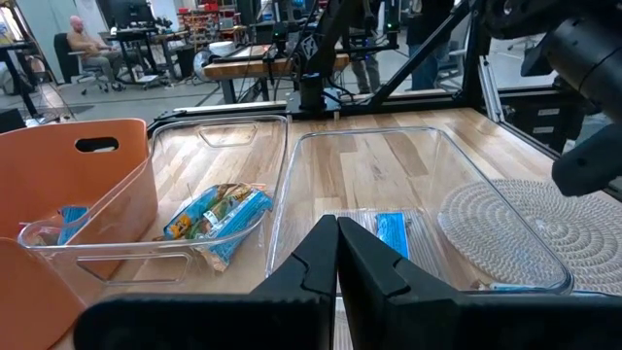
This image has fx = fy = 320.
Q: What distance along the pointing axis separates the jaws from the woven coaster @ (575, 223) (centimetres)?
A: approximately 20.9 centimetres
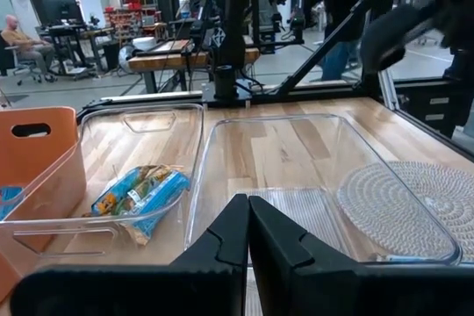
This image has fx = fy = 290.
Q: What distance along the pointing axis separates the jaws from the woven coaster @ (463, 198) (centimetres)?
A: approximately 21.3 centimetres
